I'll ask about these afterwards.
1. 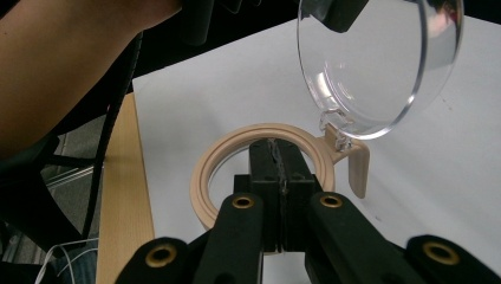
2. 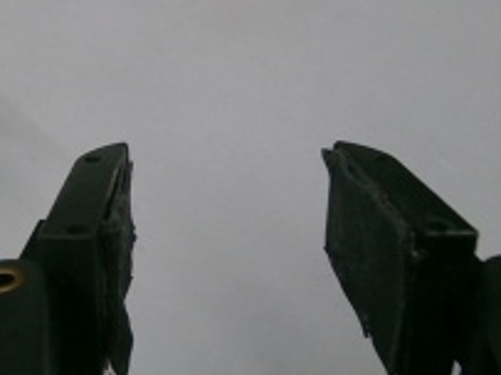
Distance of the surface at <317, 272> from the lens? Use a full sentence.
The surface at <317, 272> has a depth from the camera of 222 mm.

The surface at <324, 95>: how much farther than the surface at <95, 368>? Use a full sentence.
The surface at <324, 95> sits deeper in the scene than the surface at <95, 368>, by 205 mm.

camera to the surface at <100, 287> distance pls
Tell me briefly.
The surface at <100, 287> sits 72 mm from the camera.

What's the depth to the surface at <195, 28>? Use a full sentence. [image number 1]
The surface at <195, 28> lies at roughly 207 mm from the camera.

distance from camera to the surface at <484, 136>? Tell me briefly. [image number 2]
The surface at <484, 136> is at a depth of 265 mm.

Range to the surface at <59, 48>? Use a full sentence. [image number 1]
Looking through the camera, the surface at <59, 48> is about 198 mm away.

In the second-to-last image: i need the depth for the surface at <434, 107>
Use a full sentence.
The range from the camera to the surface at <434, 107> is 269 mm.

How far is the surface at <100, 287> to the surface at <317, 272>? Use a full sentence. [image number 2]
The surface at <100, 287> and the surface at <317, 272> are 159 mm apart.

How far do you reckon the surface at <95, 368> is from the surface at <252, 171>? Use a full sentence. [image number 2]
The distance separating the surface at <95, 368> and the surface at <252, 171> is roughly 181 mm.

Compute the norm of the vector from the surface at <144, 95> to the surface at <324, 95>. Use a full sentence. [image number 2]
The vector from the surface at <144, 95> to the surface at <324, 95> has a length of 93 mm.

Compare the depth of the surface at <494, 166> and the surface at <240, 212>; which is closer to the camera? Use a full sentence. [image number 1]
Between the surface at <240, 212> and the surface at <494, 166>, the nearer to the camera turns out to be the surface at <240, 212>.

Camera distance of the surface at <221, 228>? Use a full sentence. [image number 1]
Judging by eye, the surface at <221, 228> is 62 mm from the camera.

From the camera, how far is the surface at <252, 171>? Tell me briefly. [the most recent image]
The surface at <252, 171> is at a depth of 250 mm.

